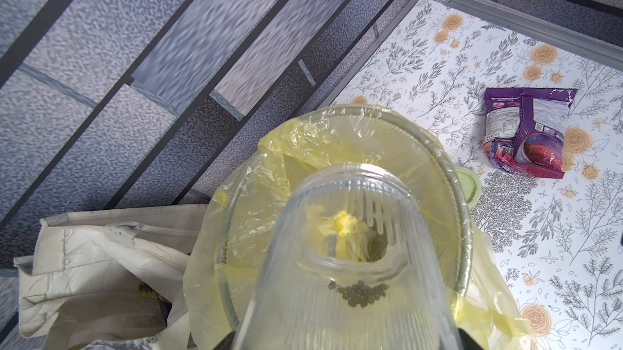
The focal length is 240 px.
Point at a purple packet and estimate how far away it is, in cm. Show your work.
Position in the image: (527, 133)
Edges: (528, 175), (530, 87)
Size in pixels = sqrt((530 - 528)**2 + (175 - 87)**2) = 88 px
Actual size ~ 14.7 cm
Depth = focal length * actual size / size in pixels = 240 * 14.7 / 88 = 40.1 cm
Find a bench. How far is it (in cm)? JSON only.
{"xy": [597, 257], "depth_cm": 35.3}
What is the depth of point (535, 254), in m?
0.377
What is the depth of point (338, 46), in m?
0.567
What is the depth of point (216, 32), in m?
0.393
